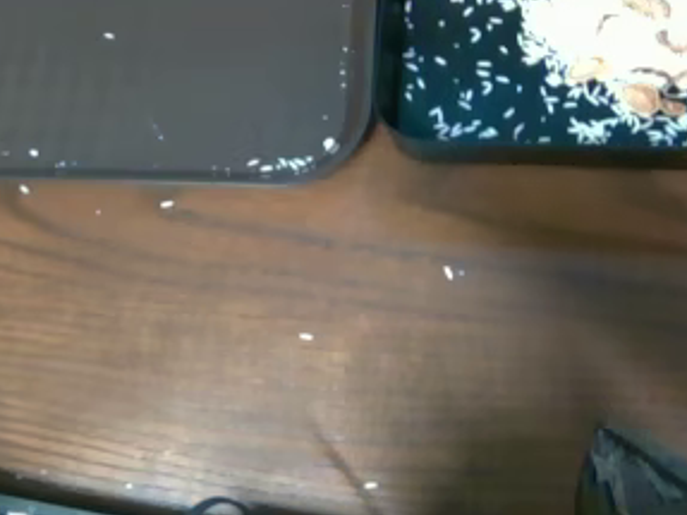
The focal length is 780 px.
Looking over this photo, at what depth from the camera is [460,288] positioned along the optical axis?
384 mm

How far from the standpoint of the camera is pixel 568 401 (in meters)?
0.368

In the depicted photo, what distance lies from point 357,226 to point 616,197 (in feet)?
0.387

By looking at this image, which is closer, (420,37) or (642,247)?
(642,247)

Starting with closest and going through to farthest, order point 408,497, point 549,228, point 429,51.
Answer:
point 408,497, point 549,228, point 429,51

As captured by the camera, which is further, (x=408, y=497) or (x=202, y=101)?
(x=202, y=101)

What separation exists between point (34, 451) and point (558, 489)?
24.5 centimetres

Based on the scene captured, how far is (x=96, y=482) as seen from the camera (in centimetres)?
37.4

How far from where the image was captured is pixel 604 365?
1.215 ft

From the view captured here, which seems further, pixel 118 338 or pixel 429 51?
pixel 429 51

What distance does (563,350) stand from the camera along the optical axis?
14.69 inches

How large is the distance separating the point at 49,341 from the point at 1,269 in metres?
0.053

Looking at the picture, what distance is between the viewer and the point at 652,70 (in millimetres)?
401

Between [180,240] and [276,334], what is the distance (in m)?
0.072

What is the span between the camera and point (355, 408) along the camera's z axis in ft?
1.226

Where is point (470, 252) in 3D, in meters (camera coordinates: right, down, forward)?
(0.057, -0.003, 0.389)

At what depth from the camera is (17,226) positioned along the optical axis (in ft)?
1.360

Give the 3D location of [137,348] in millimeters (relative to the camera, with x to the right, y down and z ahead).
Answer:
(-106, 47, 390)

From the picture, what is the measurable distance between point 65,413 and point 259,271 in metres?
0.123

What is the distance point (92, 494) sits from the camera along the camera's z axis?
1.222 ft

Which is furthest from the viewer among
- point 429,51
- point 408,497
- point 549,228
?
point 429,51

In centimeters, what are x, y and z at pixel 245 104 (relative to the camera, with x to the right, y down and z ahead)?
(-5.4, -8.4, 42.1)

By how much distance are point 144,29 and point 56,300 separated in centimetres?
16.7
